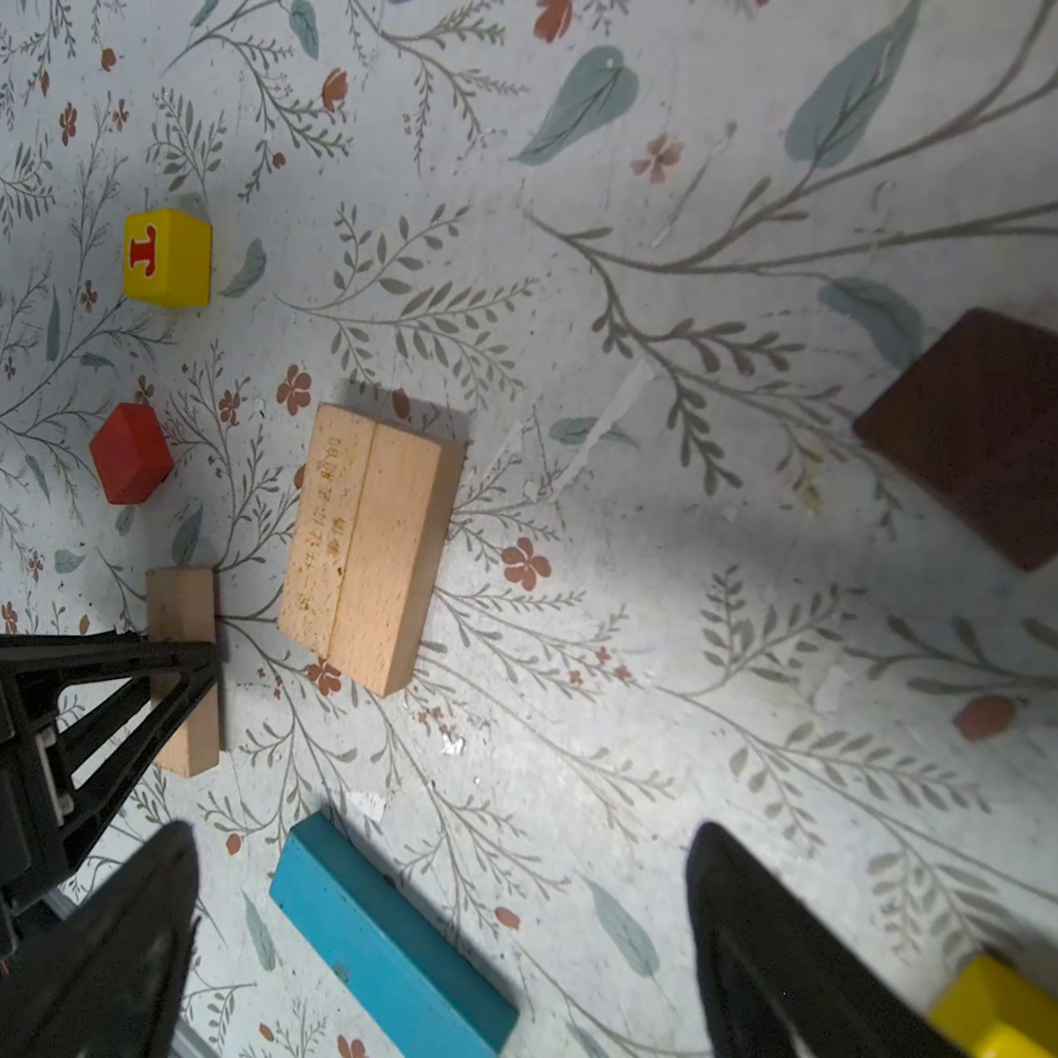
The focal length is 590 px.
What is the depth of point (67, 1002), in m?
0.06
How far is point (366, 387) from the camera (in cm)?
19.7
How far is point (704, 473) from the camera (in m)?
0.14
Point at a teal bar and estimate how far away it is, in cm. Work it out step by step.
Pixel: (441, 1011)
Endpoints: (348, 987), (420, 915)
Apparent size = √((420 - 348)² + (987 - 915)²) = 102 px
Real size ≈ 3.3 cm
Depth = focal length × real size / apparent size = 590 × 3.3 / 102 = 19.1 cm
